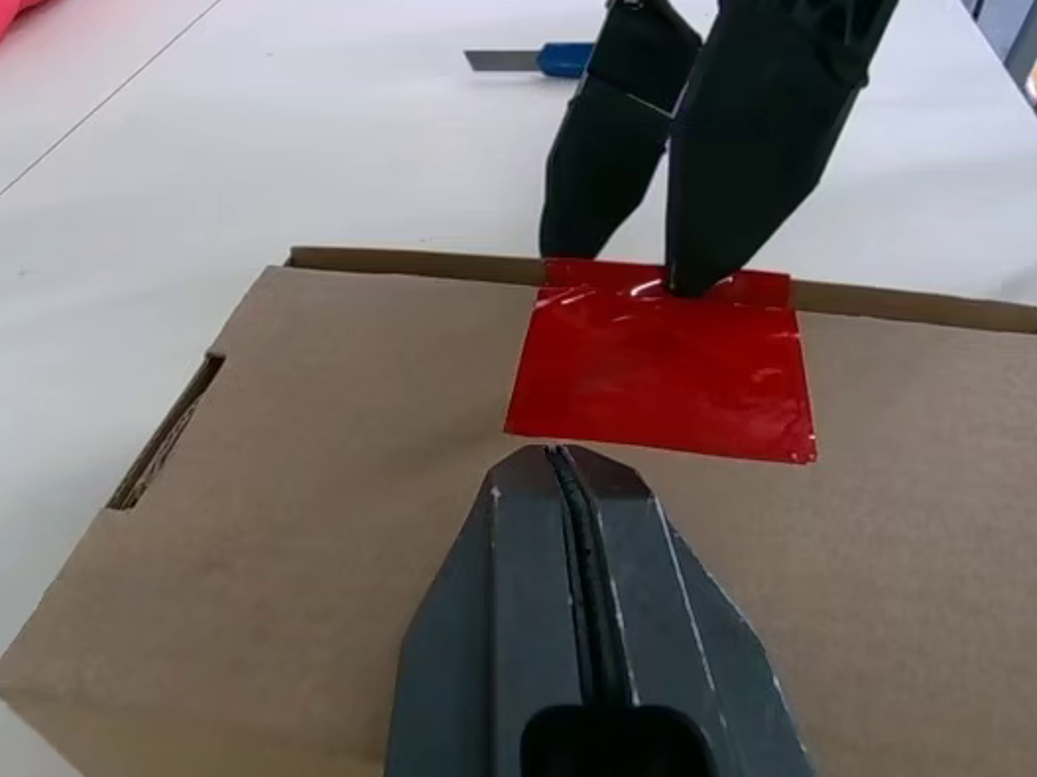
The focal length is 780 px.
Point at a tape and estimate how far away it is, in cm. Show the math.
Pixel: (666, 368)
Edge pixels: (524, 346), (803, 369)
Apparent size = √((803 - 524)² + (369 - 346)²) = 280 px
Actual size ≈ 4.6 cm
Depth = focal length · actual size / apparent size = 780 · 4.6 / 280 = 12.8 cm
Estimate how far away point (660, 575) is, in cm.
6.8
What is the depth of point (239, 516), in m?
0.108
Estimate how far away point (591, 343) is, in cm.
13.2
